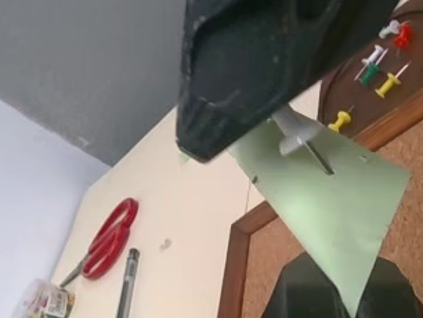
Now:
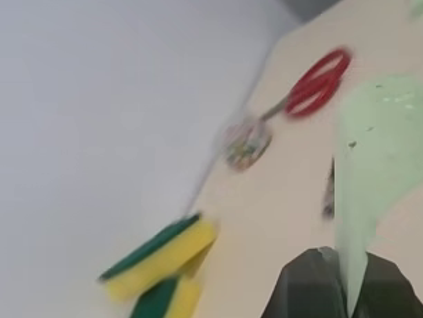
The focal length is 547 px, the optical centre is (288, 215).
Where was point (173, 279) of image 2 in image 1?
out of view
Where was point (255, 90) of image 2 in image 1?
[64, 248]
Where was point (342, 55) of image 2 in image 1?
[129, 208]
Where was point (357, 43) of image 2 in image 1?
[141, 194]
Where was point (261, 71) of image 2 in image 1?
[70, 226]
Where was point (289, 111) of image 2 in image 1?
[86, 273]
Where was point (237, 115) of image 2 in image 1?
[46, 279]
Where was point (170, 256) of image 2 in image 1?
out of view
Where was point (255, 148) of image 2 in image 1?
out of view
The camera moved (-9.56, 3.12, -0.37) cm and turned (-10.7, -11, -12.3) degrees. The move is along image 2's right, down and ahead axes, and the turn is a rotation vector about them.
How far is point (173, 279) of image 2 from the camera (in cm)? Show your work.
Match in image 1: out of view, so can't triangulate
Estimated depth ≈ 48.7 cm
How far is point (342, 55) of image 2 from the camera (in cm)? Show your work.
Match in image 1: (129, 208)
Lens distortion: small
Without the rotation = (129, 208) rotated by (10.7, 11, 12.3) degrees = (251, 84)
Disparity in x = 251 - 342 = -91 px
Pixels from centre = 251 - 288 = -37 px
Depth = (focal length · move right - pixels from centre · move ahead) / disparity = (547 · (-9.56) - (-37) · (-0.37)) / (-91) = (-5229.32 - 13.69) / (-91) = -5243.01 / (-91) = 57.6 cm
